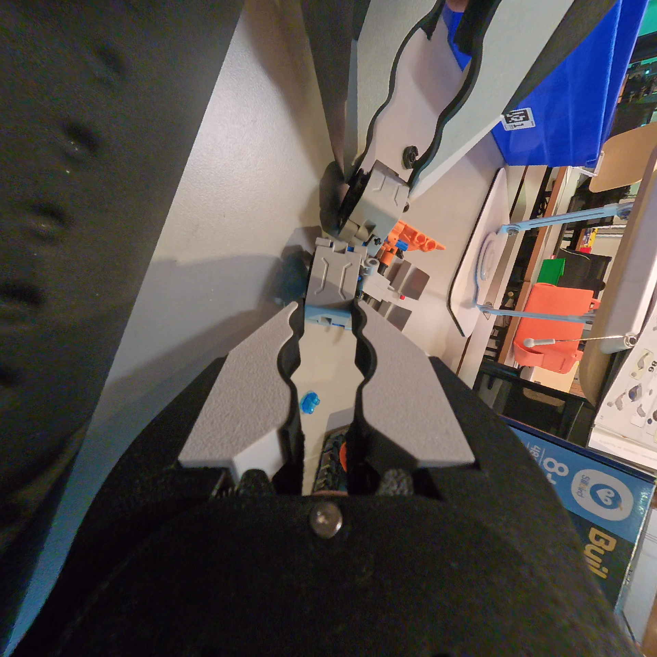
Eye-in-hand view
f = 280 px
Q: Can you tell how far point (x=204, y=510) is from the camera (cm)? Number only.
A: 5.0
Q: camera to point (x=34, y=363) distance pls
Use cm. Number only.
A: 7.8
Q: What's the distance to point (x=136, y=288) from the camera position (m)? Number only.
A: 0.097
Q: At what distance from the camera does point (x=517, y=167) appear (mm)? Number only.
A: 463
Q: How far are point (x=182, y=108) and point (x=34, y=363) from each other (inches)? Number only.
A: 3.6
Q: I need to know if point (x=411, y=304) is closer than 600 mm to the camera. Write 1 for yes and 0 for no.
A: 1
